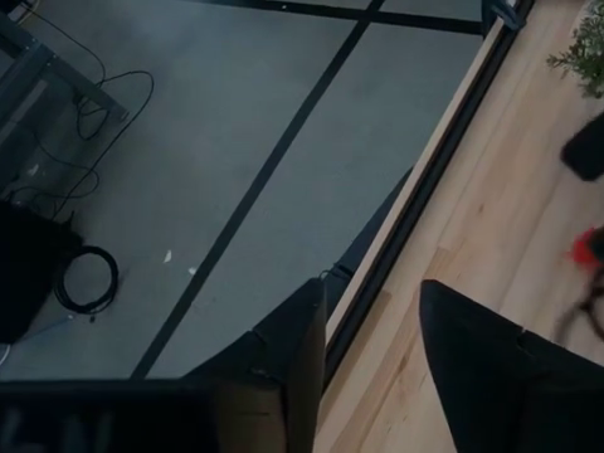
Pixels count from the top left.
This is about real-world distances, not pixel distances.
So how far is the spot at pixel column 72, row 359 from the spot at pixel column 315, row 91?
Just about 5.4 feet.
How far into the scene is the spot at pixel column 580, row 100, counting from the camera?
About 1.6 feet.
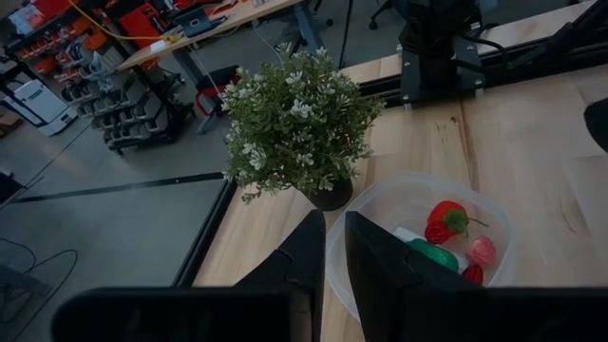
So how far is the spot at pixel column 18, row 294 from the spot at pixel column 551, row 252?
Just about 10.3 feet.
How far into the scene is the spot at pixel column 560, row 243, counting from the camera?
About 1.0 feet.
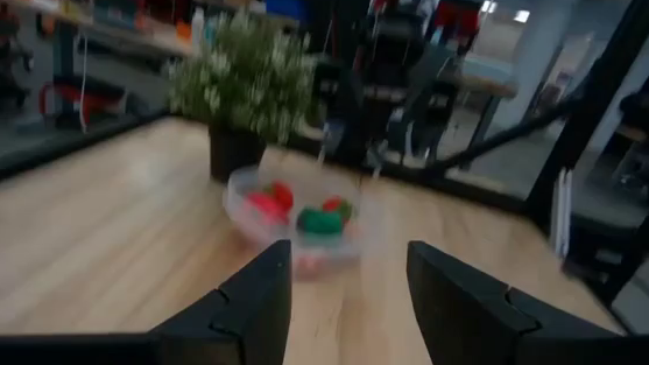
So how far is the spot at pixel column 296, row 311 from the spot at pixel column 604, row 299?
Just about 1.5 feet.
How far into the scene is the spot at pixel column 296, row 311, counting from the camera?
About 1.1 feet.
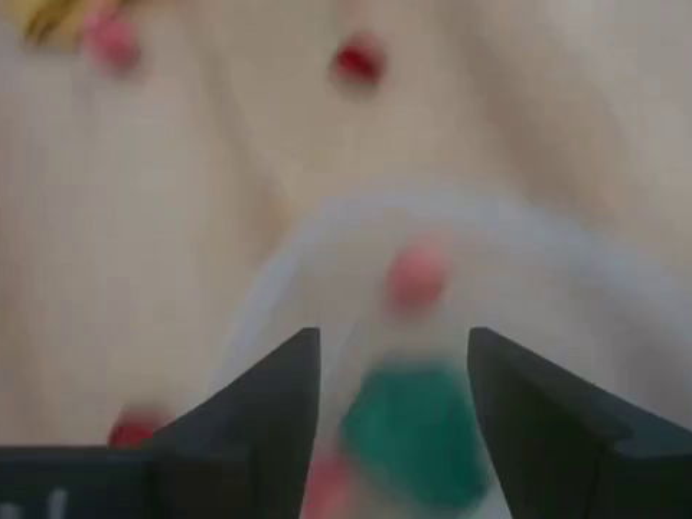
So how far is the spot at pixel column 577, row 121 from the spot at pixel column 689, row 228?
Just about 0.2 feet.
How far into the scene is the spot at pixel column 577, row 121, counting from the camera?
About 0.7 feet.
